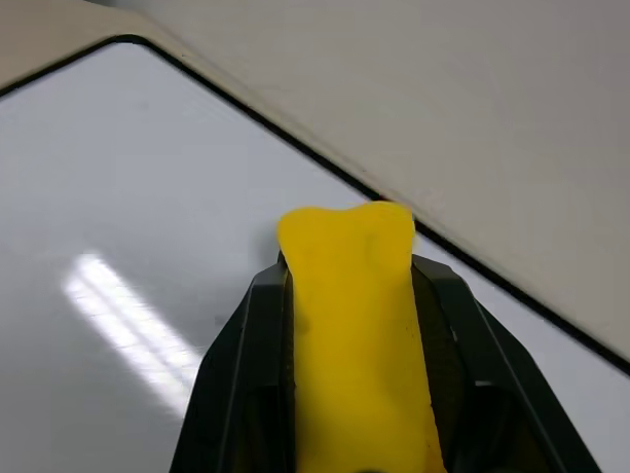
Going straight from the spot at 169,303 to the eraser at 356,341 covers five centimetres.
Straight-line distance, the spot at 375,214 to the spot at 191,431: seven centimetres.
From the lens, the eraser at 356,341 is about nine centimetres away.
The real-world distance between the spot at 409,244 and the spot at 427,367 is approximately three centimetres.
Looking through the camera, the spot at 427,367 is about eight centimetres away.
